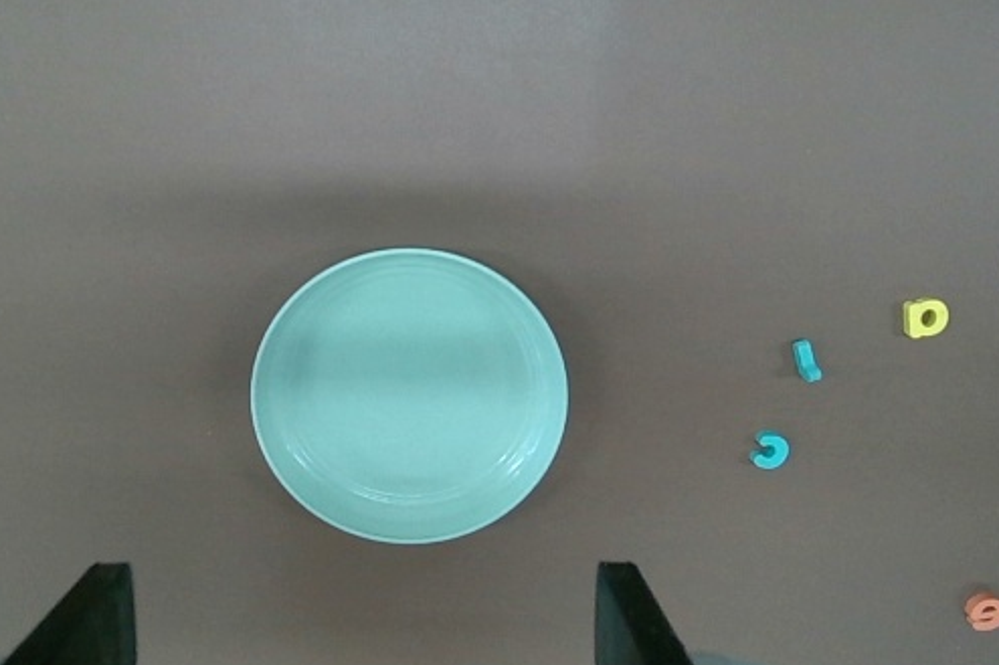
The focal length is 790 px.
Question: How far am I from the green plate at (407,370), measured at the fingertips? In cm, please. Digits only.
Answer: 33.9

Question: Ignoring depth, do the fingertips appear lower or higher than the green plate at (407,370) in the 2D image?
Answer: lower

